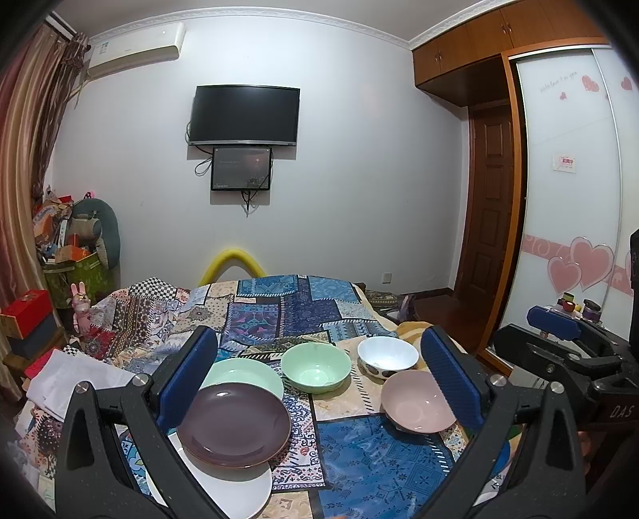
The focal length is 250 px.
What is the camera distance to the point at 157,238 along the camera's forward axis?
1459mm

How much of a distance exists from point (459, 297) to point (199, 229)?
2.474 m

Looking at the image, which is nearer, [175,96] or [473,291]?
[175,96]

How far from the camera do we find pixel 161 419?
0.055 meters

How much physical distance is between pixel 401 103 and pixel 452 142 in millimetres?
690

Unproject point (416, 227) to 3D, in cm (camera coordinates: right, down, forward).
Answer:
(87.8, -27.4, 209.9)

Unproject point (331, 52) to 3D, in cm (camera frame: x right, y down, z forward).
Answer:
(9.1, -165.6, 145.8)

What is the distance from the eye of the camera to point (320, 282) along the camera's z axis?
3.456ft

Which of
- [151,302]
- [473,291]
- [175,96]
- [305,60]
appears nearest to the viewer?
[151,302]

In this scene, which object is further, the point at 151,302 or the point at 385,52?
the point at 385,52

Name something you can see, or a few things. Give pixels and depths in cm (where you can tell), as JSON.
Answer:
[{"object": "TV", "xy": [245, 114], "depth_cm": 138.2}, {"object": "light green plate", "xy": [239, 374], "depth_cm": 48.2}, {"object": "purple plate", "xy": [234, 425], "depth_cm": 32.9}, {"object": "white bowl", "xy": [385, 357], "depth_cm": 56.0}, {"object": "pink bowl", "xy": [414, 400], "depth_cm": 40.9}, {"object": "white plate", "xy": [239, 489]}]

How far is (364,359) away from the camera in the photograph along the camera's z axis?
19.32 inches

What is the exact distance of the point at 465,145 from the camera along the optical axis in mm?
2021

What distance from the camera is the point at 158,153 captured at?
131.5 cm

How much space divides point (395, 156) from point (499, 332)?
203.5 centimetres

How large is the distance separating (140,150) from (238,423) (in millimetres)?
1787

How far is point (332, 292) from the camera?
98.1 cm

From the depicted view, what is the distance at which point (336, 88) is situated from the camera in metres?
1.566
